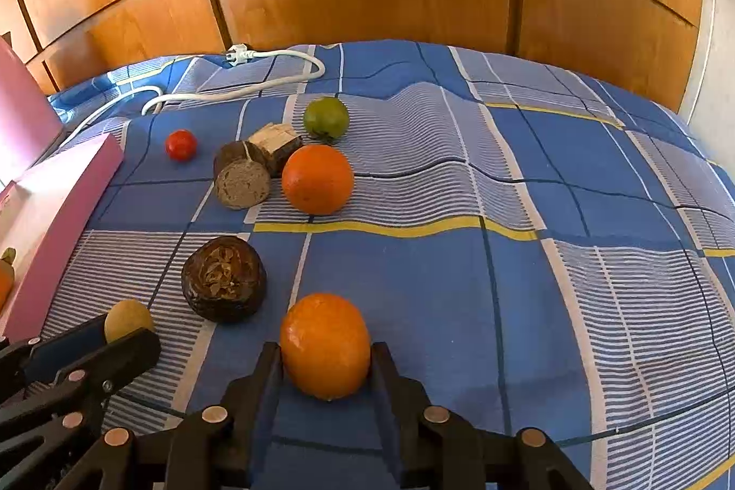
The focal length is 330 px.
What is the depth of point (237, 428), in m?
0.074
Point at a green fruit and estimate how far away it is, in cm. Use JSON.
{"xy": [326, 116], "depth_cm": 21.2}
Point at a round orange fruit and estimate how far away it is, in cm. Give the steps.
Position in the image: (323, 330)
Opposite edges: (325, 293), (325, 399)
Span in the image = 399 - 293 = 106 px
Actual span: about 3.8 cm
Depth = focal length * actual span / span in the image = 330 * 3.8 / 106 = 11.8 cm
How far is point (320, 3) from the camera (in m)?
0.322
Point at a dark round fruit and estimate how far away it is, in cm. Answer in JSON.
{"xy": [225, 274], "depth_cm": 13.9}
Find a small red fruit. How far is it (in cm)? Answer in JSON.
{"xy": [180, 146], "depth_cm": 23.1}
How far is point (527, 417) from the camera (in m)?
0.098
